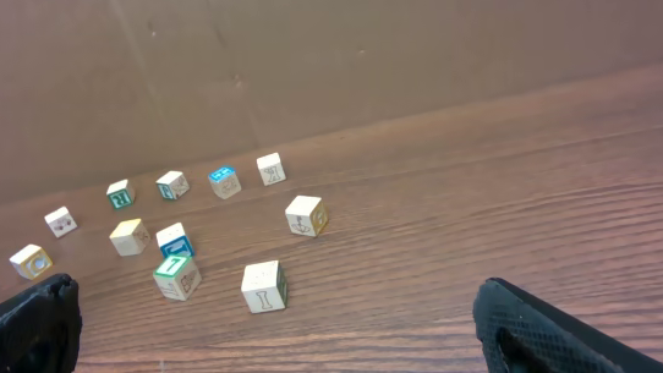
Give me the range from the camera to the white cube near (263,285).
The white cube near (263,285) sits about 0.325 metres away.
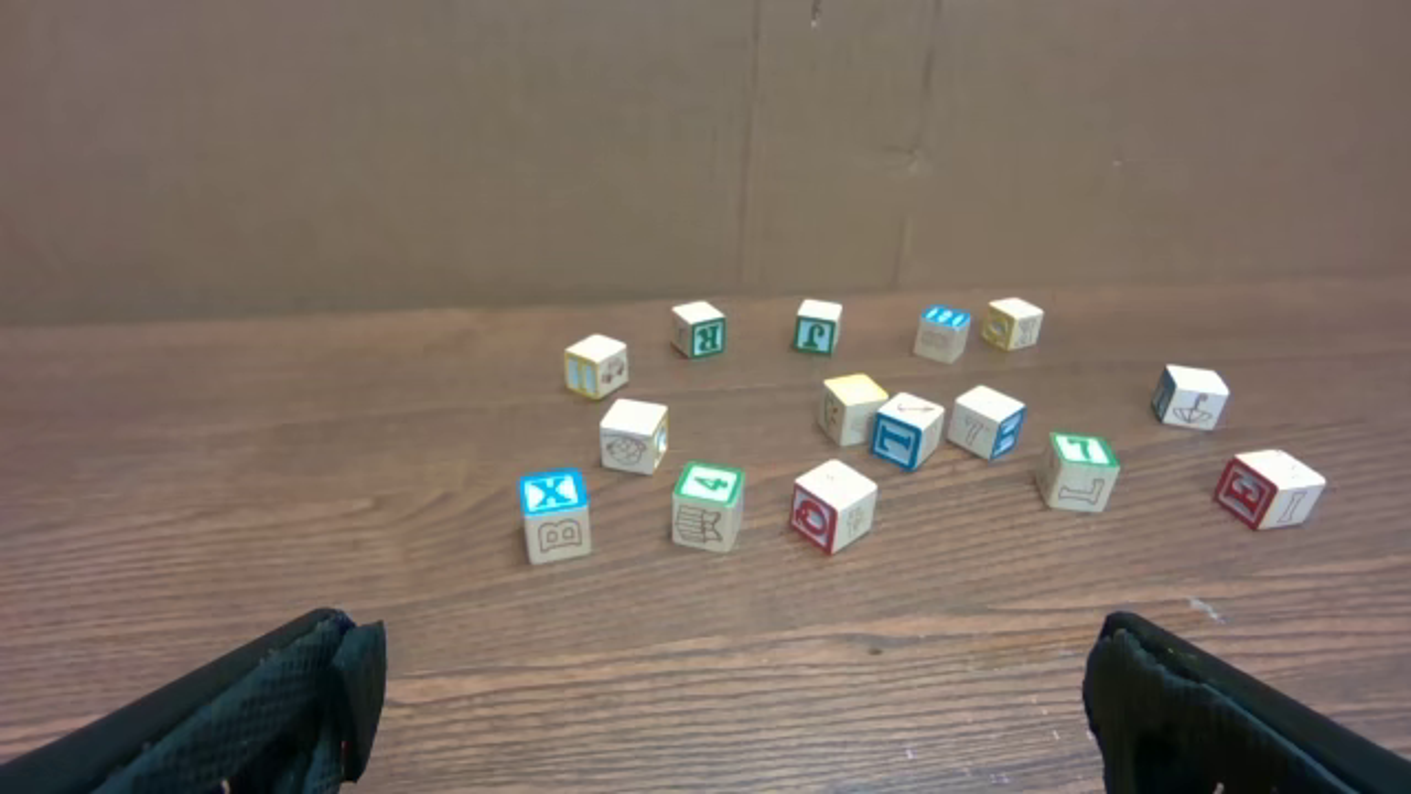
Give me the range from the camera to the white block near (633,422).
The white block near (633,422) sits about 0.401 metres away.
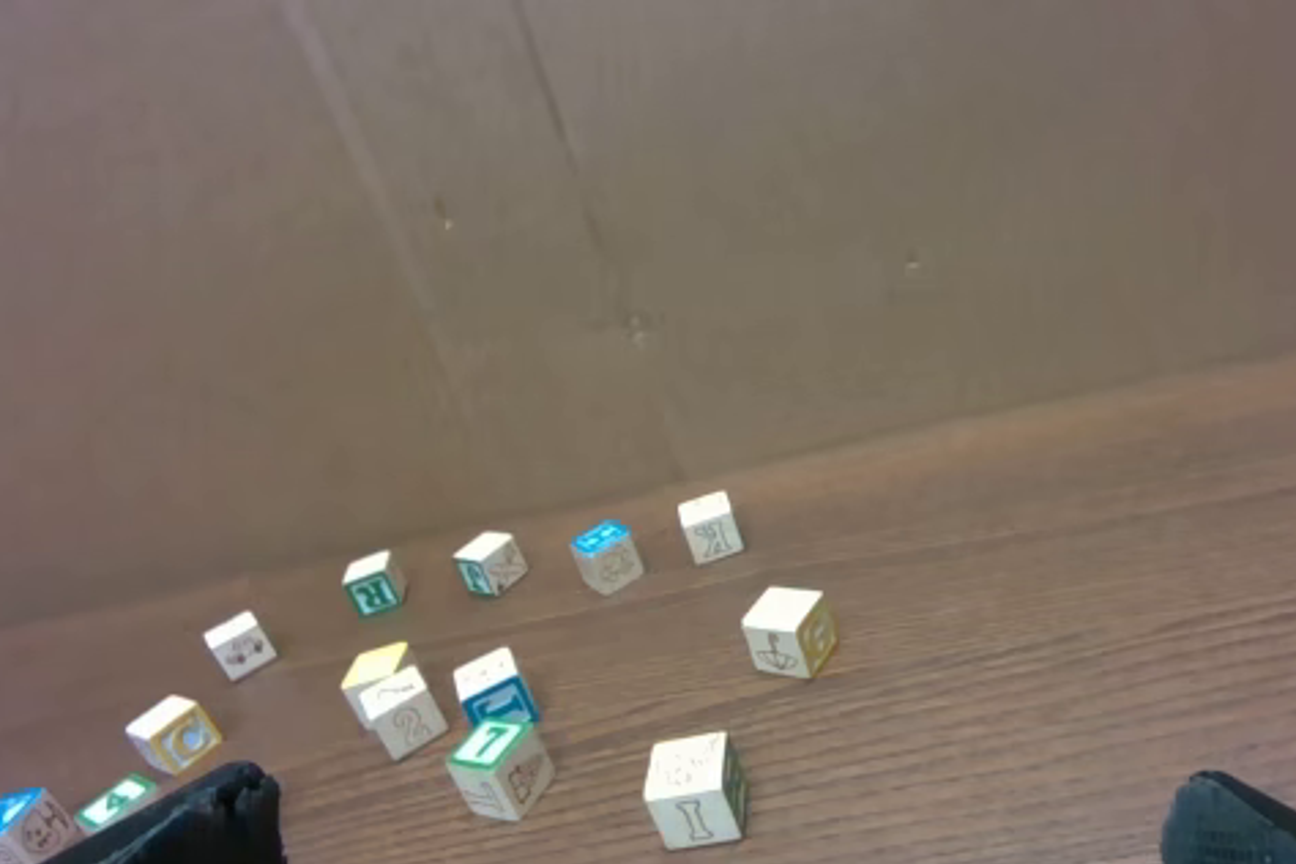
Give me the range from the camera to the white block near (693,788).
The white block near (693,788) sits about 0.326 metres away.
